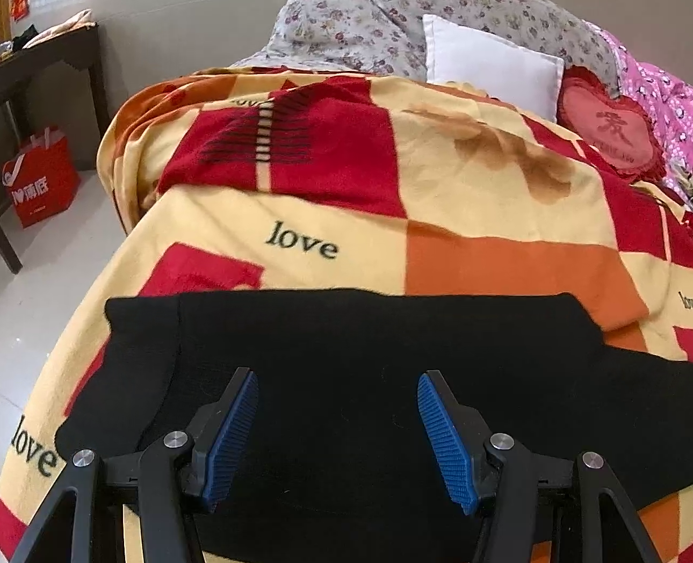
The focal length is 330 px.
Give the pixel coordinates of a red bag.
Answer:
[40, 177]

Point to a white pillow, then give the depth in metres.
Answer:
(492, 71), 0.636 metres

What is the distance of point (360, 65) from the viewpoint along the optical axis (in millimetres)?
749

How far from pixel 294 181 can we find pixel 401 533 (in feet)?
0.918

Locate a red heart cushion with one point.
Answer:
(610, 129)

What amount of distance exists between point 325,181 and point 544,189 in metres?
0.228

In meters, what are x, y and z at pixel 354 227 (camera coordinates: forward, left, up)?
(0.270, -0.007, 0.044)

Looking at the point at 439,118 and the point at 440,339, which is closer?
the point at 440,339

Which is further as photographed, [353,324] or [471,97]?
[471,97]

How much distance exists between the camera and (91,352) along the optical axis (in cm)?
16.5

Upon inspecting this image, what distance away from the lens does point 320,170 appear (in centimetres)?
29.8

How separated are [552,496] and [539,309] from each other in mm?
153

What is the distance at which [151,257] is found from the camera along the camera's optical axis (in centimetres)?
22.7

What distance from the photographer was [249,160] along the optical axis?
0.961 feet

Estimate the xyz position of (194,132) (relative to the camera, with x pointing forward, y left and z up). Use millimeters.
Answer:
(300, 160, 160)

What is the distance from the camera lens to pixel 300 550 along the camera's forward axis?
0.102 m

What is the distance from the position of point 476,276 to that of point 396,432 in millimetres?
150

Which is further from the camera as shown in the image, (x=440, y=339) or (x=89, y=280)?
(x=89, y=280)

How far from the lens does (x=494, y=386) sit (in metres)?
0.159

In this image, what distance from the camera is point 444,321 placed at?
18.1 centimetres
